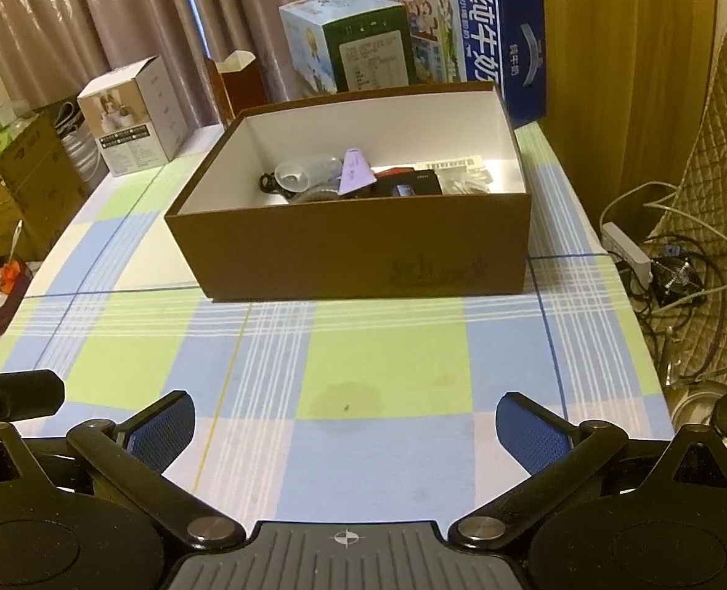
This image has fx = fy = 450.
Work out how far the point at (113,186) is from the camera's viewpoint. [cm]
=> 76.2 cm
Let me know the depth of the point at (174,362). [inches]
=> 17.6 in
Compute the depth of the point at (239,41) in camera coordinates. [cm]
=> 141.3 cm
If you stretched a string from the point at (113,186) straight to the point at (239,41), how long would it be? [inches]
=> 37.5 in
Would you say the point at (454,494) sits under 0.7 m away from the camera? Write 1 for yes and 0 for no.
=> 1
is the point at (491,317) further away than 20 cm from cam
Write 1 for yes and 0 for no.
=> 1
